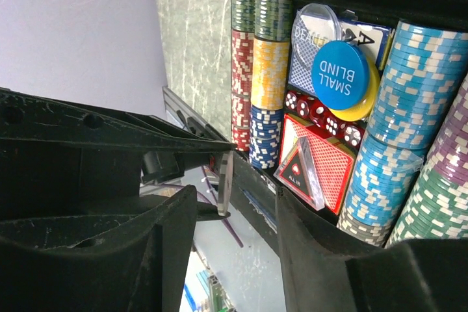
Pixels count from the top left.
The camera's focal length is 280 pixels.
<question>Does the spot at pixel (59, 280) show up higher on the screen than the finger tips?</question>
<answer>no</answer>
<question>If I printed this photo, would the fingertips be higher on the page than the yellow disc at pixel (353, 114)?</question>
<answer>no</answer>
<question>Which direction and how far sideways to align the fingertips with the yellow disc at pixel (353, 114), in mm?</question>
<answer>right: 85 millimetres</answer>
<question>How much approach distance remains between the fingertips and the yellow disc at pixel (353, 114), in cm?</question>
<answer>7.6 centimetres</answer>
